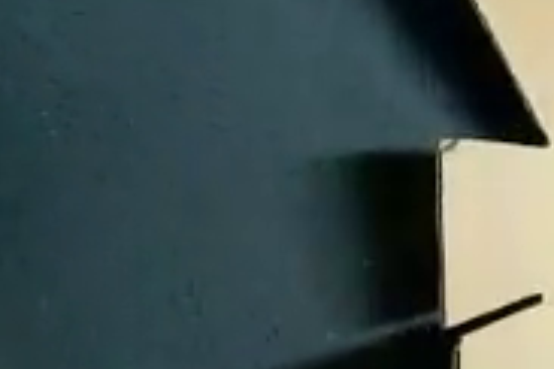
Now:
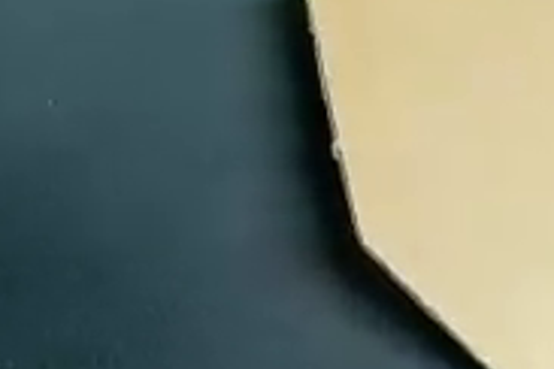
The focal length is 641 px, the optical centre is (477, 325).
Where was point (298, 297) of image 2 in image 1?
out of view
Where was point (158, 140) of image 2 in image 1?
out of view
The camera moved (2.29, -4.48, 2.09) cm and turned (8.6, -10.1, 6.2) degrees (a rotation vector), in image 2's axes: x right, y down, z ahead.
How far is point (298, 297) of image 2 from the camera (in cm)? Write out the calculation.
In image 1: out of view, so can't triangulate
Depth ~ 11.2 cm
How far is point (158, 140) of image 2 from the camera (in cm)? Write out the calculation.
In image 1: out of view, so can't triangulate
Depth ~ 10.0 cm
